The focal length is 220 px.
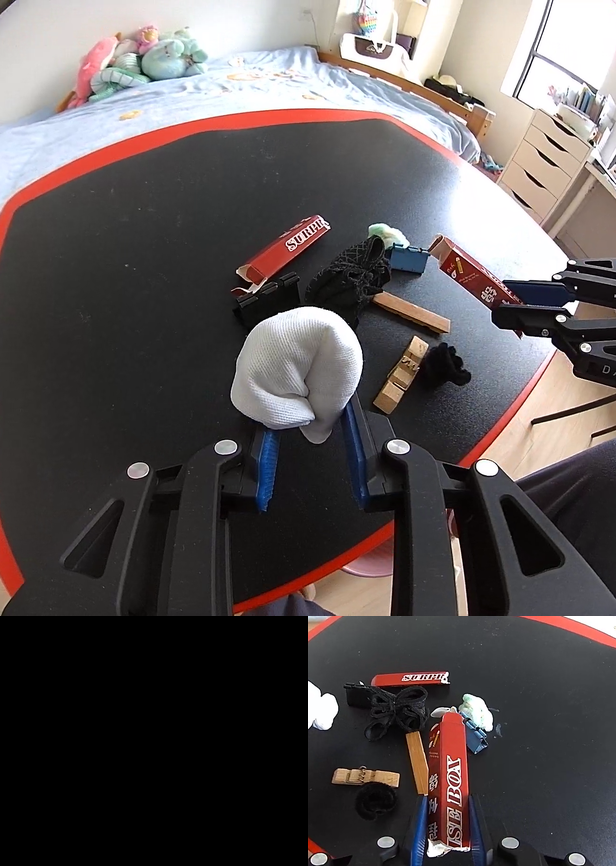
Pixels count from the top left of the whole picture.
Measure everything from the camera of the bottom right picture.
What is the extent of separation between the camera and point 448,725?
5.35 inches

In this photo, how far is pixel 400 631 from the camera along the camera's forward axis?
1.018 ft

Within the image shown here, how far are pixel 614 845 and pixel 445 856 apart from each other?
0.135 metres

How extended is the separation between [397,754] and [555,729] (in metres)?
0.147

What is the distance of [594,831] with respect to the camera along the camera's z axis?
0.142 meters

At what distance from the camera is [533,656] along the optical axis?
272 mm

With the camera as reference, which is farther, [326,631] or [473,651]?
[326,631]

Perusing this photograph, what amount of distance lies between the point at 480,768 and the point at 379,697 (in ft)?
0.333

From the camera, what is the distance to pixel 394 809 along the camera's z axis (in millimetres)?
152

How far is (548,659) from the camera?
0.269 meters

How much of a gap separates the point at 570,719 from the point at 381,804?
19.2 centimetres

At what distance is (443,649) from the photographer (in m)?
0.275

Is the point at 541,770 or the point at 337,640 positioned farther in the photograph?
the point at 337,640

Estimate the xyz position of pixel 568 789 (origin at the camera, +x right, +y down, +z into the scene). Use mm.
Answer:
(88, 39, 164)

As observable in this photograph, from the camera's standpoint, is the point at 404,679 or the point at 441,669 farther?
the point at 441,669

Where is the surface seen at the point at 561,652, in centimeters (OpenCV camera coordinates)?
(14.9, -13.1, 28.6)

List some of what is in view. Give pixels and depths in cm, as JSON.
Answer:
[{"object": "torn red box", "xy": [451, 780], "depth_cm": 11.8}, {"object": "pale green wad", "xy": [476, 712], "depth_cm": 18.7}, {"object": "blue clip", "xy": [475, 737], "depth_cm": 17.5}]

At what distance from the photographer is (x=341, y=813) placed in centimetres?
14.8
